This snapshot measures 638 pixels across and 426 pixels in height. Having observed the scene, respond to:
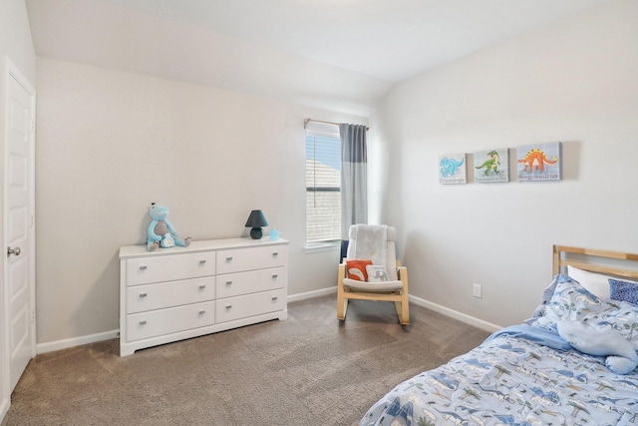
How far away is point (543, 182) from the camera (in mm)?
2613

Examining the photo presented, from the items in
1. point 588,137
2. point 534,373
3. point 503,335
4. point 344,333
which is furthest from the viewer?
point 344,333

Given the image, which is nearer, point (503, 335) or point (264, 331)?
point (503, 335)

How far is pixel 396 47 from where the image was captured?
300 cm

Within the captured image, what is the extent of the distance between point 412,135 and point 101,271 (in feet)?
11.4

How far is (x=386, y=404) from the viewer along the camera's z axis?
4.24 ft

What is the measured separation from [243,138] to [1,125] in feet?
6.44

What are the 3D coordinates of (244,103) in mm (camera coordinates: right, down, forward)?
(-803, -1186, 3449)

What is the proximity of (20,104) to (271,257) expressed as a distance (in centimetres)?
219

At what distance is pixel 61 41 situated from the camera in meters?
2.46

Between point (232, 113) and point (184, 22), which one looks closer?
point (184, 22)

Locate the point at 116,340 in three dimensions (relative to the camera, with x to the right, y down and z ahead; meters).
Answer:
(-1.77, 1.11, 2.78)

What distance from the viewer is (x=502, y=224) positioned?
291cm

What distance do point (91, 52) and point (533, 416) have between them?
364 cm

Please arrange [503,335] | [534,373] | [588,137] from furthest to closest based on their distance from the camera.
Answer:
[588,137], [503,335], [534,373]

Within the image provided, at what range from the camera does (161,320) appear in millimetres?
2650

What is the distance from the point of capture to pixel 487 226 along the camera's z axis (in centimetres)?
304

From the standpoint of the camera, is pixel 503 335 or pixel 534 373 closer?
pixel 534 373

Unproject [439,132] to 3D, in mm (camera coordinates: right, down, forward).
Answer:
(1303, -876, 3459)

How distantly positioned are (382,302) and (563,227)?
195 cm

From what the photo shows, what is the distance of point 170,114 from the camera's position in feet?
10.0

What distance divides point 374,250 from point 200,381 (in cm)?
218

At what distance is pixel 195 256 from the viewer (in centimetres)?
280
